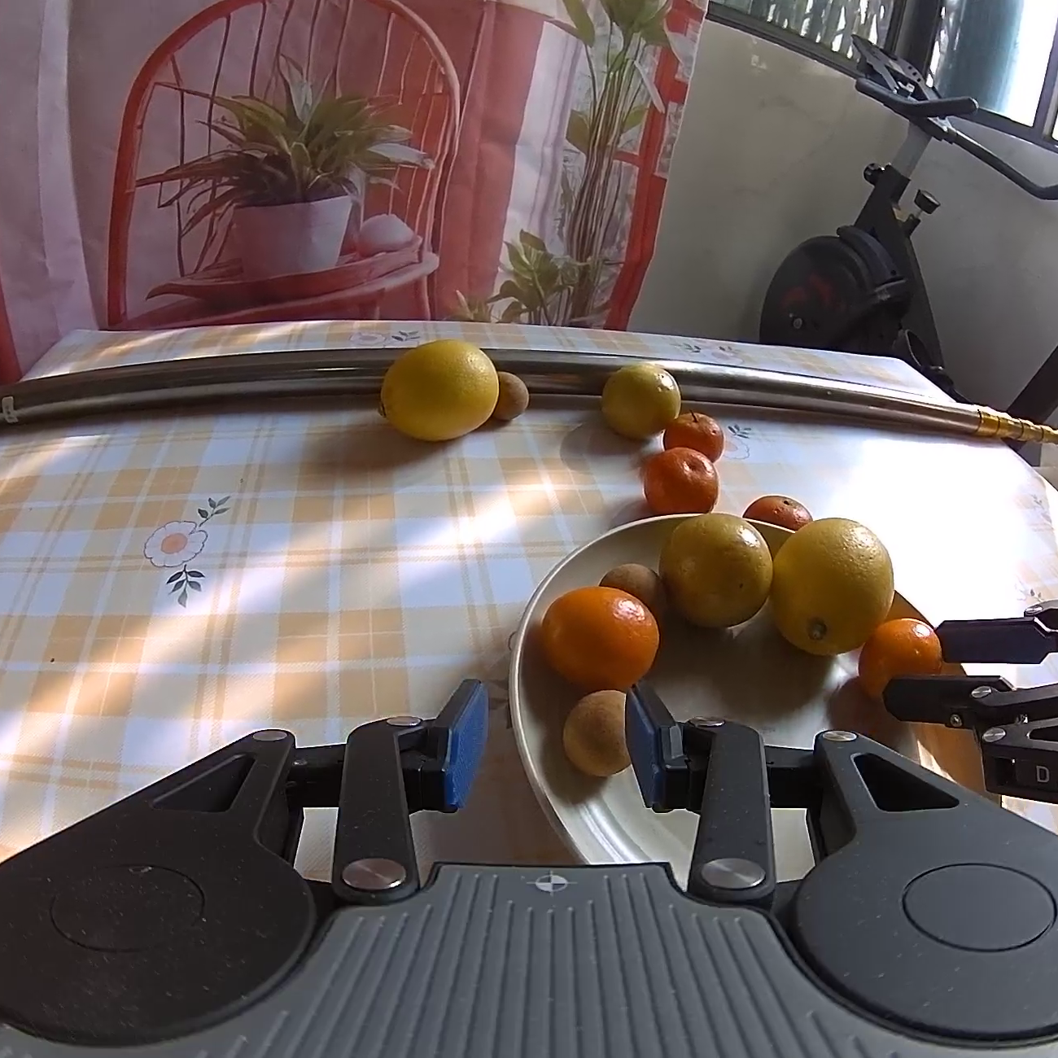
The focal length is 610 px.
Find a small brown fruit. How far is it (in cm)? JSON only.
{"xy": [593, 729], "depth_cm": 17.7}
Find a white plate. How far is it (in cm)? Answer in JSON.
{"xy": [742, 674], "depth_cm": 22.8}
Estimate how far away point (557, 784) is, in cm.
17.4
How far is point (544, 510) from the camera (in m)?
0.295
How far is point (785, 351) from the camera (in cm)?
55.8
